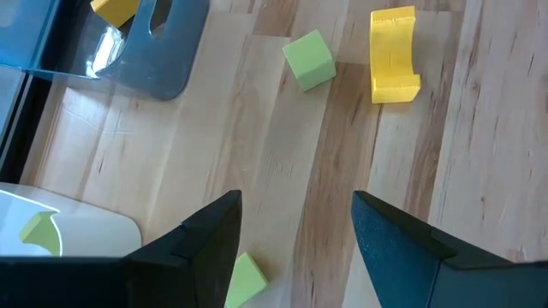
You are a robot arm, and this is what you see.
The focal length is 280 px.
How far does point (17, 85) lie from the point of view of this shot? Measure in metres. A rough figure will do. 0.31 metres.
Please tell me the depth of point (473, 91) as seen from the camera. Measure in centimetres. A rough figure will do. 20 centimetres.
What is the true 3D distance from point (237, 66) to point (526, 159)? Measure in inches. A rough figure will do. 9 inches.
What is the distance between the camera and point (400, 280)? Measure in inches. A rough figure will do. 3 inches.
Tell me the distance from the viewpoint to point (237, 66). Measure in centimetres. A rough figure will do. 26 centimetres.
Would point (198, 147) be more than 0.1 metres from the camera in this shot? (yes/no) Yes.
